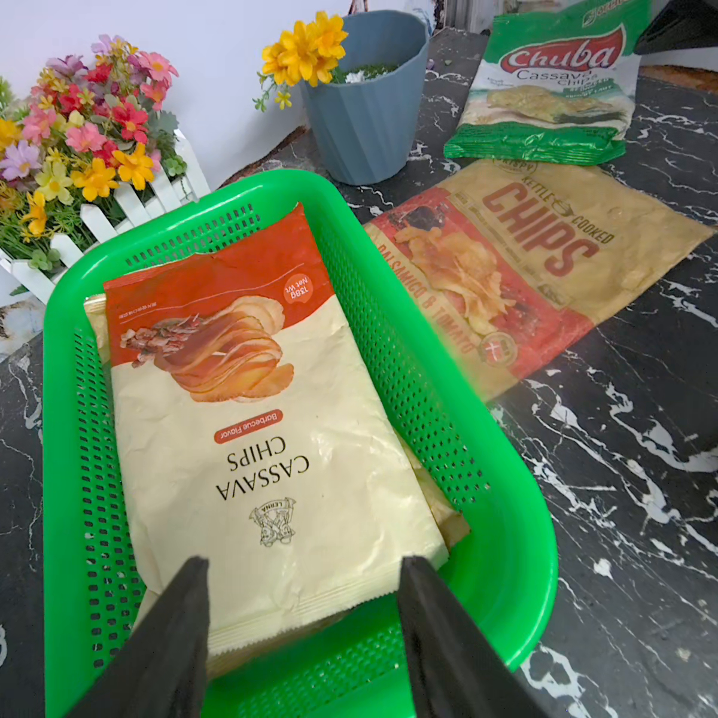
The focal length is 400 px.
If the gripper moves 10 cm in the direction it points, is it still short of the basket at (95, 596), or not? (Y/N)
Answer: N
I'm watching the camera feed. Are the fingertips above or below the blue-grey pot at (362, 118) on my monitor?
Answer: below
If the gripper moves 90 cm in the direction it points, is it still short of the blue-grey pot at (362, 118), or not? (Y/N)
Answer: N
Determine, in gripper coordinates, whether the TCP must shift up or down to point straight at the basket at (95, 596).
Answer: down
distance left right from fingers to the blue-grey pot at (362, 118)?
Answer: right: 5.5 cm
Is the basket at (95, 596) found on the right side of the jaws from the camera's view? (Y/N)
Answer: N
